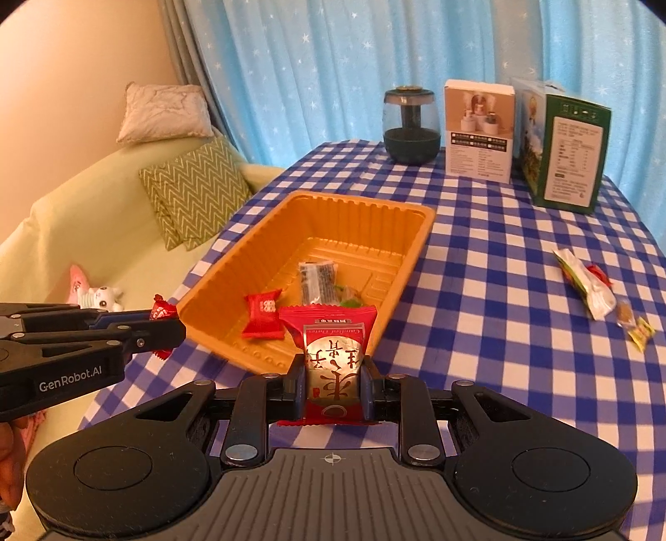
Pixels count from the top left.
1. The green-white snack packet seen at (x=587, y=285) — depth? (in inches) No need to be exact. Digits only.
11
2. The orange plastic tray seen at (x=421, y=233) — depth? (in inches) No need to be exact. Digits only.
13
3. Pixel (x=592, y=278) — depth? (in inches) No need to be exact. Digits only.
11
4. Pixel (x=229, y=130) — depth? (in inches) No need to be exact. Digits only.
53
